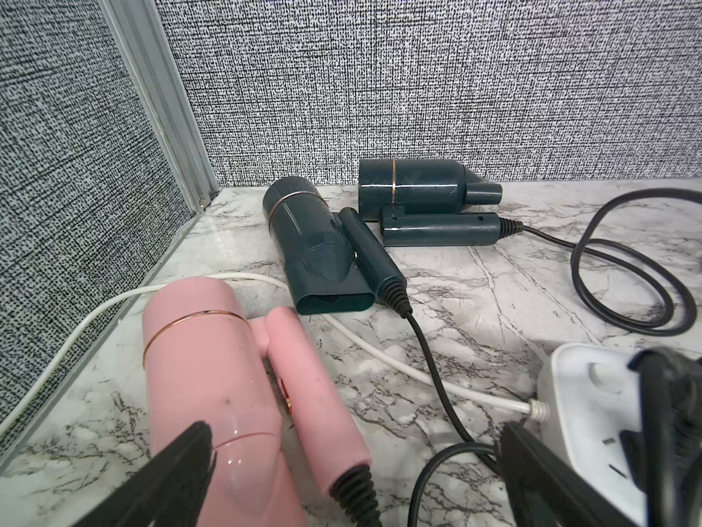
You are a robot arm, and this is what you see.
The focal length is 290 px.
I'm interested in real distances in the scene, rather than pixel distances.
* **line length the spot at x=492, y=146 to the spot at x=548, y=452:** 47.3 cm
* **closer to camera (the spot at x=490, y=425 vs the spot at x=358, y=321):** The spot at x=490, y=425
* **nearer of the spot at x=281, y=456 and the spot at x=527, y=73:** The spot at x=281, y=456
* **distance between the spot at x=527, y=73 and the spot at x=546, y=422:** 41.7 cm
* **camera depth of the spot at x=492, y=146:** 45.7 cm
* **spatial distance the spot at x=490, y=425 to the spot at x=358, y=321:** 11.6 cm
